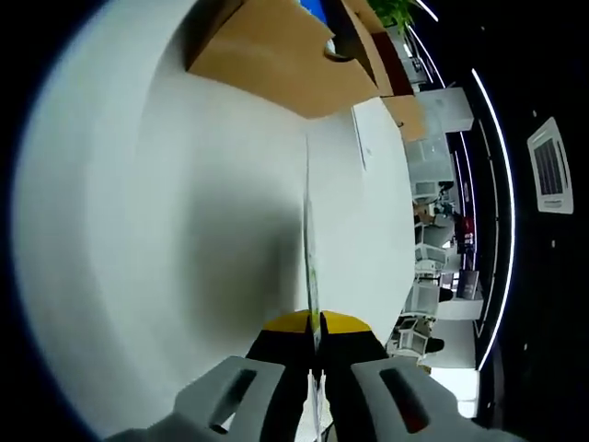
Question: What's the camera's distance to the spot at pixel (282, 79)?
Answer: About 126 mm

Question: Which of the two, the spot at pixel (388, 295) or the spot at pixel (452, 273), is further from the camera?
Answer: The spot at pixel (452, 273)

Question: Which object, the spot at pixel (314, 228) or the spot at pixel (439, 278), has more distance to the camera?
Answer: The spot at pixel (439, 278)

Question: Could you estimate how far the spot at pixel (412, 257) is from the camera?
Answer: About 759 mm

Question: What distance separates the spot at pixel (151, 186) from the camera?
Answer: About 88 mm

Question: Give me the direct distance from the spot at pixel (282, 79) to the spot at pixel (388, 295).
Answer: About 494 mm

